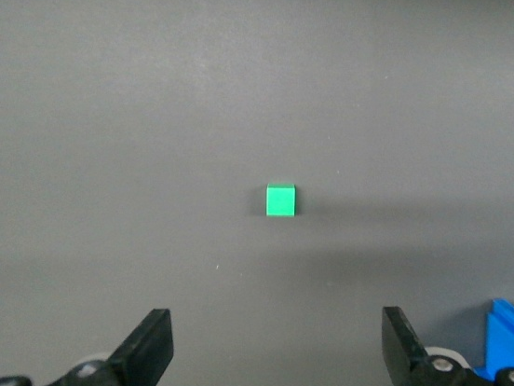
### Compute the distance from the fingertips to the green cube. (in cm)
30.2 cm

